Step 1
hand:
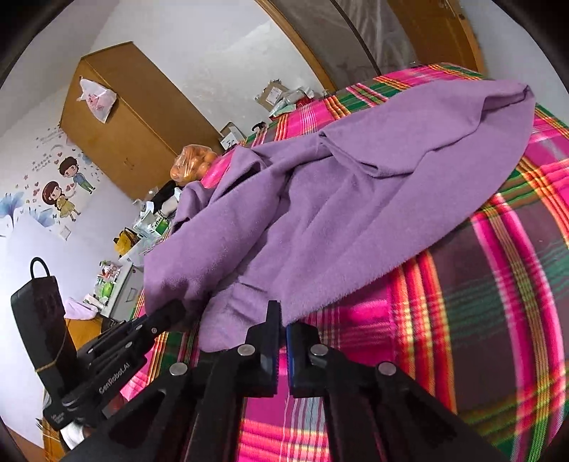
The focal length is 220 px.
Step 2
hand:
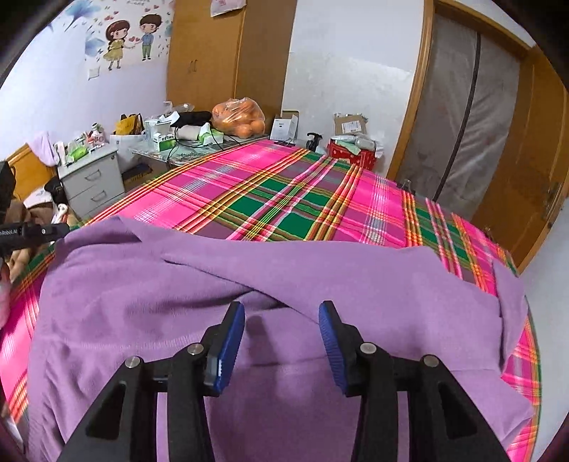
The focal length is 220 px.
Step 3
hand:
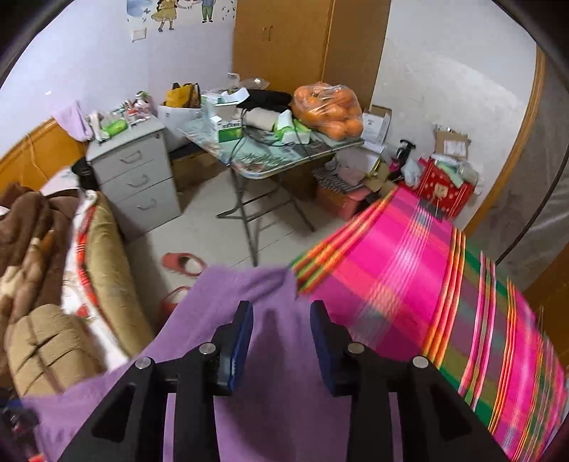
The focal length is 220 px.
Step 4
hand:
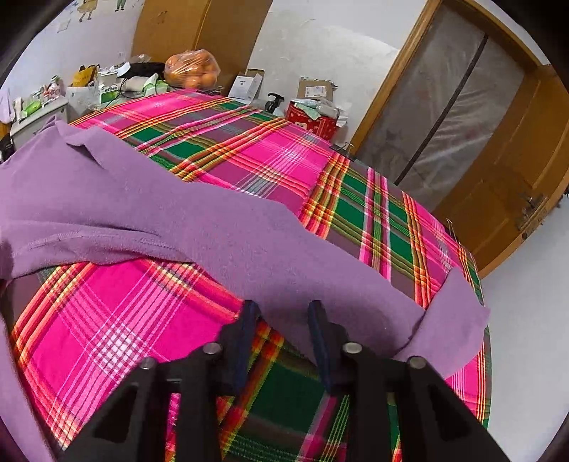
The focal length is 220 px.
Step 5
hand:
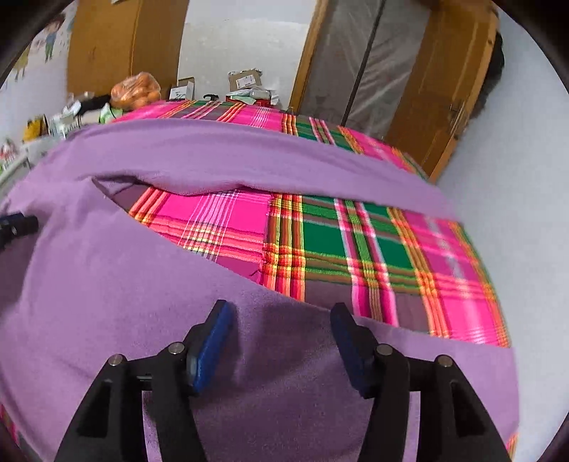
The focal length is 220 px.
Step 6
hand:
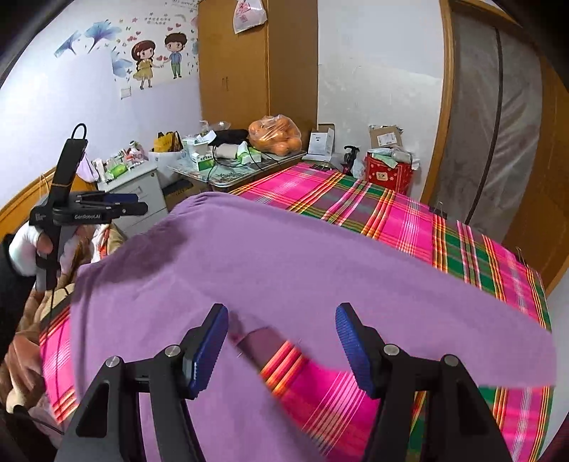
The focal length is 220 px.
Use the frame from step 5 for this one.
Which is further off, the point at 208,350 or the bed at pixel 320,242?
The bed at pixel 320,242
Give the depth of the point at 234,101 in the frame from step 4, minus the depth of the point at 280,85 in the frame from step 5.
-0.859 m
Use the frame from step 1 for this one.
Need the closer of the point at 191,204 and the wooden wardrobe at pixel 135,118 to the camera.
The point at 191,204
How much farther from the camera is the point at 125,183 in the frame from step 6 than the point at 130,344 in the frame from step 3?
0.601 m
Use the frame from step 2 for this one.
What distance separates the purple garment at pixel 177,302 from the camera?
0.153 m
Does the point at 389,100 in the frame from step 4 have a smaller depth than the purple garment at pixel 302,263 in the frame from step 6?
No
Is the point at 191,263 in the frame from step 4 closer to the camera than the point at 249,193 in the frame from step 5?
Yes
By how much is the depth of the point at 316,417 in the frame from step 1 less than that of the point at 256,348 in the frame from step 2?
0.042 m
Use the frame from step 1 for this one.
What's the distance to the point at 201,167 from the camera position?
1.088 m
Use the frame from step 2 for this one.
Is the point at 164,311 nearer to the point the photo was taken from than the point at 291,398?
No
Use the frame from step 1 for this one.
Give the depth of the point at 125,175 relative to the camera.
1.415 m
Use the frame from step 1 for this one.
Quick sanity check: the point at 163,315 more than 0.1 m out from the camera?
Yes
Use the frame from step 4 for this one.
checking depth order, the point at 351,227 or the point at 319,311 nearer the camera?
The point at 319,311
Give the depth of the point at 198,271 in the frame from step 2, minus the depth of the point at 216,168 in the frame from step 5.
-0.043 m
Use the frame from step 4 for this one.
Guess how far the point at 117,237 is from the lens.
0.112 m
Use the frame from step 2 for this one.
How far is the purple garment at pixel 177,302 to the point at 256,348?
0.071 m
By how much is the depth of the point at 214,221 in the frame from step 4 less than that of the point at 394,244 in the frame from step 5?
0.073 m
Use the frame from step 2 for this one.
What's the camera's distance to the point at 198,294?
0.159 m
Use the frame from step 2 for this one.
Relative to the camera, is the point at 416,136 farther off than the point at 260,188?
Yes
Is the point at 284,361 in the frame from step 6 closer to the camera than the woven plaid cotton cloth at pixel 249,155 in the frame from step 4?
Yes
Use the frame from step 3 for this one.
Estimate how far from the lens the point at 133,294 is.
0.593 m
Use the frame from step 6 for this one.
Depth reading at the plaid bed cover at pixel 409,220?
0.375 m
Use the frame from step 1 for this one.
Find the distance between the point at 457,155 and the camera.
0.127 m
